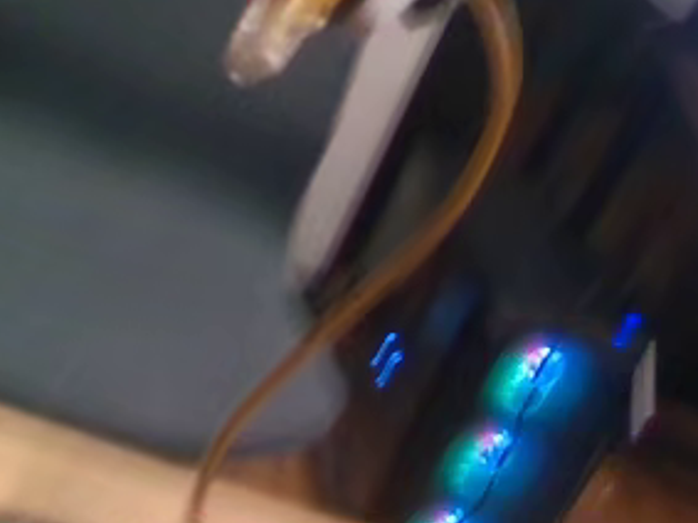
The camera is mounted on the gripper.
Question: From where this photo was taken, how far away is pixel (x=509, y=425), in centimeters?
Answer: 190.0 cm

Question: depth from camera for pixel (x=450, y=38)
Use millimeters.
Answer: 2478 mm

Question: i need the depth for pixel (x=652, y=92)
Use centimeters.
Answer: 245.1 cm

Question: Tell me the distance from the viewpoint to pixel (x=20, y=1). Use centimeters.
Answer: 160.8 cm

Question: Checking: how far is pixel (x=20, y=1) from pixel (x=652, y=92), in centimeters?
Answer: 118.9 cm

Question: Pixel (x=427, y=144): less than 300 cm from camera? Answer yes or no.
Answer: yes

